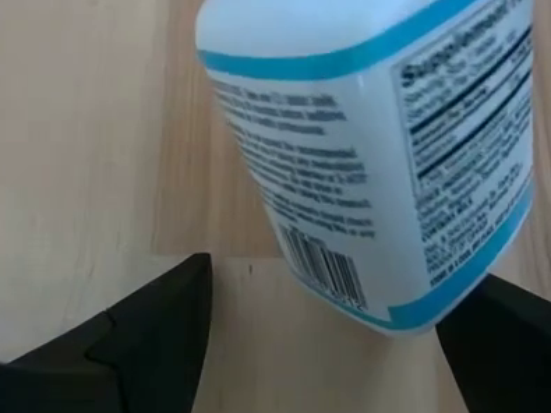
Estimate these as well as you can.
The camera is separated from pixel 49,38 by 121 mm.
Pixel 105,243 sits 107 mm from the camera.
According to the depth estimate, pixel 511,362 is 73 mm from the camera.
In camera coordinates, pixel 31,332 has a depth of 100 mm.
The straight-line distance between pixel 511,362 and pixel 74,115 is 111 mm.
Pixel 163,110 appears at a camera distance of 118 mm.
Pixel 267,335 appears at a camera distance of 104 mm.
